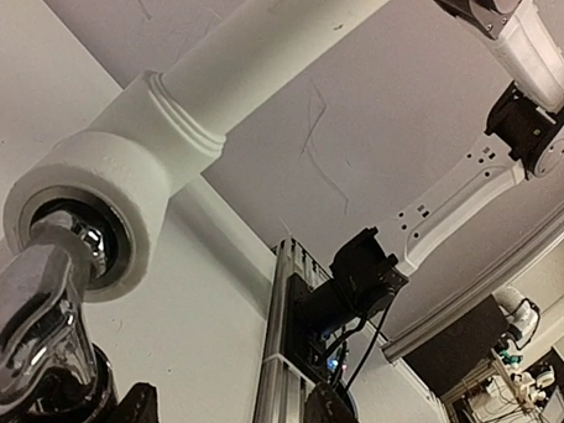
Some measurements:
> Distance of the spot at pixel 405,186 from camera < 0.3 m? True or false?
false
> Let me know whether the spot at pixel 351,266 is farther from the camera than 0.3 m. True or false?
true
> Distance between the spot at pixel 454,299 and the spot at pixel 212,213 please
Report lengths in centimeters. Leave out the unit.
47.8
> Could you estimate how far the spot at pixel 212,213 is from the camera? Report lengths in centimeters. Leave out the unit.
58.0
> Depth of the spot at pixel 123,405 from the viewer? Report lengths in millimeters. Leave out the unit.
78
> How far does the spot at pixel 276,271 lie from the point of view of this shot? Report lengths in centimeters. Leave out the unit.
63.5
